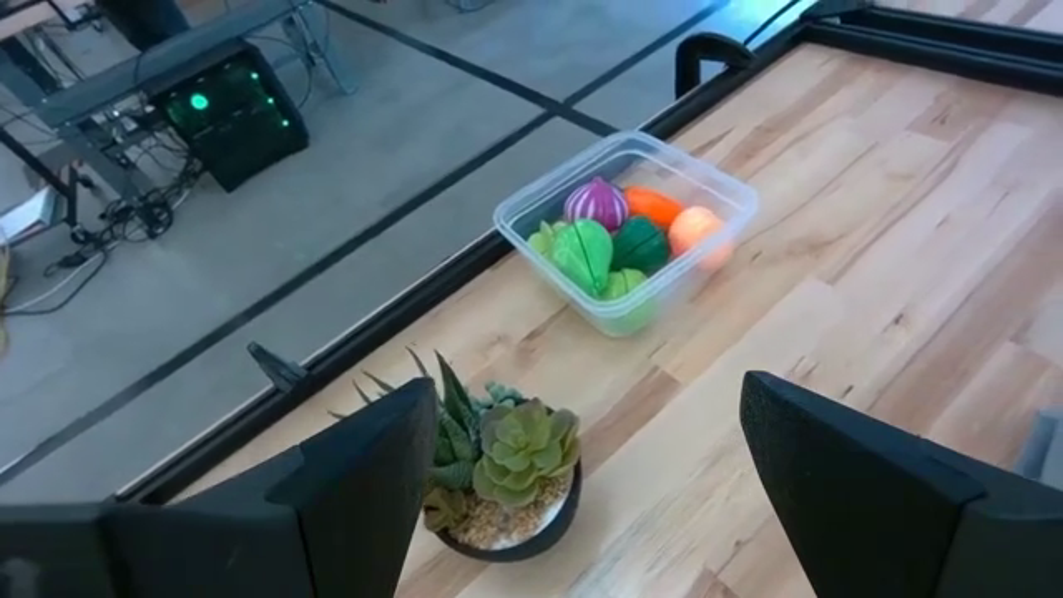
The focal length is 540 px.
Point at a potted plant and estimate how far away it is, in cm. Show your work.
Position in the image: (504, 487)
Edge pixels: (494, 559), (512, 389)
Size in pixels = √((512 − 494)² + (559 − 389)²) = 171 px
True size ≈ 10.6 cm
Distance from the camera = focal length × true size ÷ size in pixels = 540 × 10.6 ÷ 171 = 33.5 cm
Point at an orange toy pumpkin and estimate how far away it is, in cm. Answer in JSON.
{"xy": [651, 205], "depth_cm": 48.1}
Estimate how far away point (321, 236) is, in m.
2.134
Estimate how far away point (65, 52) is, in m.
2.678
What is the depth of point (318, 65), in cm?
300.8
